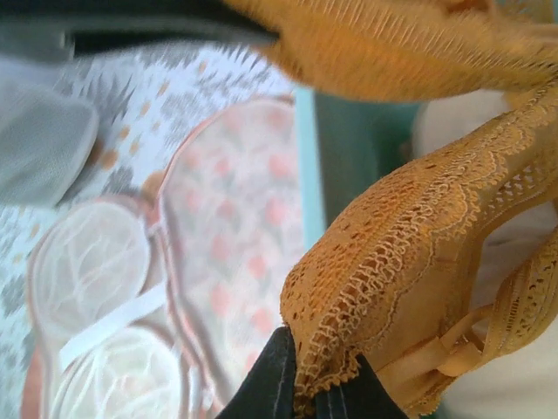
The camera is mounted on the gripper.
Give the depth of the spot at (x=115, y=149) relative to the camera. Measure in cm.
50.5
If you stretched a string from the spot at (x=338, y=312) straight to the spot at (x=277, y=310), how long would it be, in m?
0.251
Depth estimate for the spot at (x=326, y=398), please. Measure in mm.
63
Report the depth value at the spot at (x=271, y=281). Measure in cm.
33.1
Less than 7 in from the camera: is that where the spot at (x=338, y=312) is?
yes
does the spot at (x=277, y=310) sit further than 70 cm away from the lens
no
